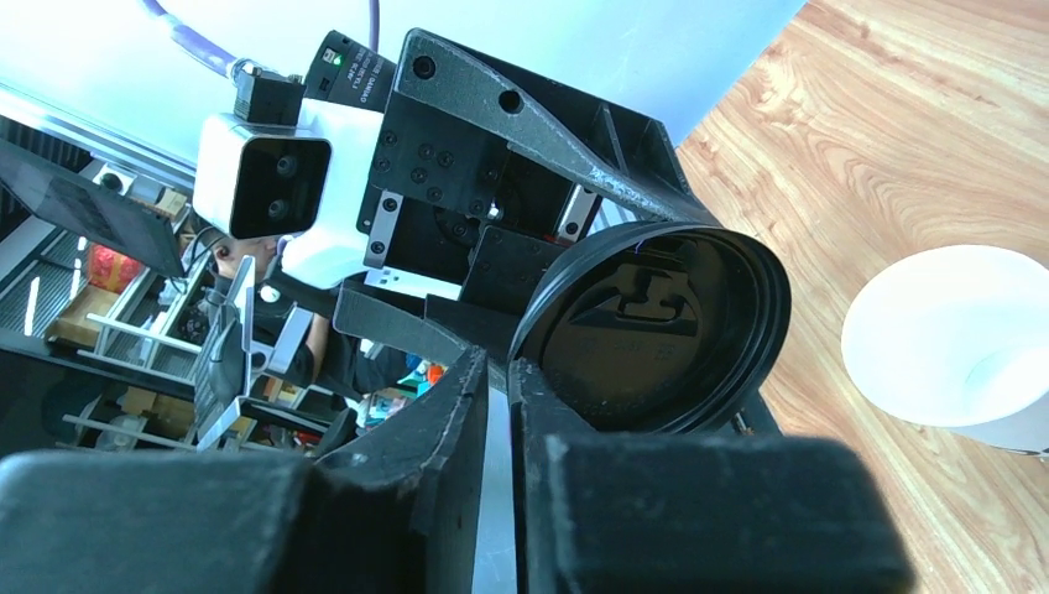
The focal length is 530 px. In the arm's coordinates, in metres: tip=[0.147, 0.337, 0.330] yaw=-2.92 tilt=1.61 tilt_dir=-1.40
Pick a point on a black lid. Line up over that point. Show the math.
Black lid: pixel (650, 334)
Going straight down, the gripper lands at: (654, 425)
Error right in the image ≈ 0.020 m
Error up in the image ≈ 0.017 m
Image right, in the arm's axes = (cos(yaw), sin(yaw)) = (cos(-2.92), sin(-2.92)) = (-0.976, -0.220)
Image up, in the arm's axes = (-sin(yaw), cos(yaw)) = (0.220, -0.976)
Move = error right × image right + error up × image up = 0.020 × (-0.976, -0.220) + 0.017 × (0.220, -0.976) = (-0.016, -0.021) m
Target = tip + move = (0.147, 0.337) + (-0.016, -0.021) = (0.131, 0.316) m
Length of the move = √((-0.016)² + (-0.021)²) = 0.026 m
Lined up to begin with (within 0.02 m)? 0.026 ≥ 0.02, so no
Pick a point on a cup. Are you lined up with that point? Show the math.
Cup: pixel (945, 333)
Going straight down, the gripper lands at: (654, 425)
Error right in the image ≈ 0.059 m
Error up in the image ≈ 0.087 m
Image right, in the arm's axes = (cos(yaw), sin(yaw)) = (cos(-2.92), sin(-2.92)) = (-0.976, -0.220)
Image up, in the arm's axes = (-sin(yaw), cos(yaw)) = (0.220, -0.976)
Move = error right × image right + error up × image up = 0.059 × (-0.976, -0.220) + 0.087 × (0.220, -0.976) = (-0.038, -0.098) m
Target = tip + move = (0.147, 0.337) + (-0.038, -0.098) = (0.109, 0.239) m
Length of the move = √((-0.038)² + (-0.098)²) = 0.105 m
Lined up (within 0.02 m)? 0.105 ≥ 0.02, so no
